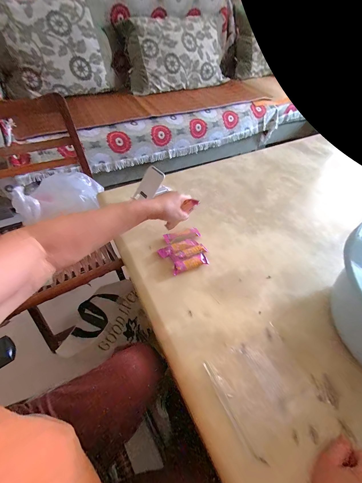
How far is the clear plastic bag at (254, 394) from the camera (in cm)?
35.0
